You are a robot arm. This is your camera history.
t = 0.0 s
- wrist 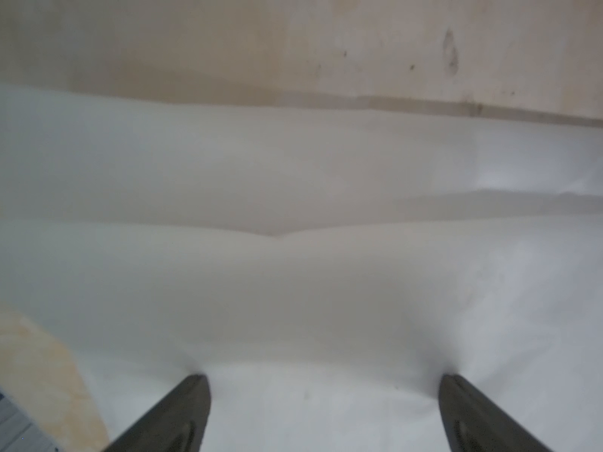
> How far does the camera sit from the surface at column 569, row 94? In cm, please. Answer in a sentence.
Relative to the camera, the surface at column 569, row 94 sits at a depth of 7.3 cm.
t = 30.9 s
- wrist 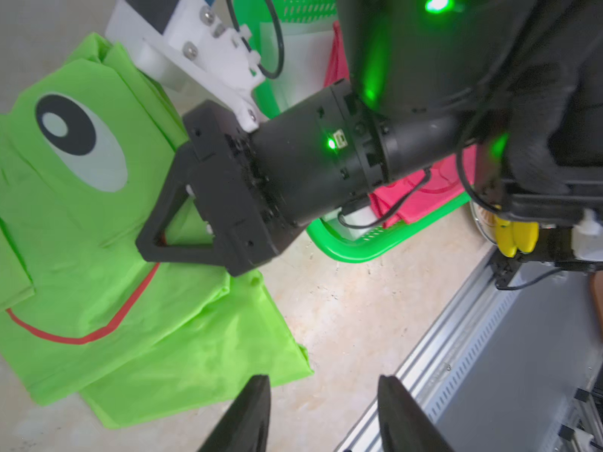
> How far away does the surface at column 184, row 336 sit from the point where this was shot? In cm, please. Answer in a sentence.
Judging by eye, the surface at column 184, row 336 is 16.7 cm from the camera.
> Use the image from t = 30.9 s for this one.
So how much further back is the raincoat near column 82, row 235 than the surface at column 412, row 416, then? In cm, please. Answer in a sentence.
Relative to the camera, the raincoat near column 82, row 235 is deeper than the surface at column 412, row 416 by 9.1 cm.
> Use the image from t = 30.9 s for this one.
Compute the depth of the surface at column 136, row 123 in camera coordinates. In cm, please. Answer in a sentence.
Relative to the camera, the surface at column 136, row 123 sits at a depth of 14.3 cm.
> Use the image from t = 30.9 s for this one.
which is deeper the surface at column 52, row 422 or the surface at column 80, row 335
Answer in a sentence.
From the camera's viewpoint, the farther of the surface at column 52, row 422 and the surface at column 80, row 335 is the surface at column 52, row 422.
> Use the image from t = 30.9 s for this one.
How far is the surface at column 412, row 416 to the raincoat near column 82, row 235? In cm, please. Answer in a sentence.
In the real scene, the surface at column 412, row 416 and the raincoat near column 82, row 235 are separated by 18.8 cm, point to point.
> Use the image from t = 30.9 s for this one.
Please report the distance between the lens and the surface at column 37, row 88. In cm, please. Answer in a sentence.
The surface at column 37, row 88 lies at roughly 14.1 cm from the camera.
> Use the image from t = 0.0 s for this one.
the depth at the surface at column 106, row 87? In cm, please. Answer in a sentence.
The depth at the surface at column 106, row 87 is 7.4 cm.
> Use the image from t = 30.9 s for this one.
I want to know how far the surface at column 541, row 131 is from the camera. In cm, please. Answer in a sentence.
The camera sees the surface at column 541, row 131 at a depth of 8.6 cm.
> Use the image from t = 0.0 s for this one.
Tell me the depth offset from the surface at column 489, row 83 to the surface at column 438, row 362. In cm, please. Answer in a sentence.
Seen from the camera, the surface at column 438, row 362 lies further off than the surface at column 489, row 83 by about 2.1 cm.
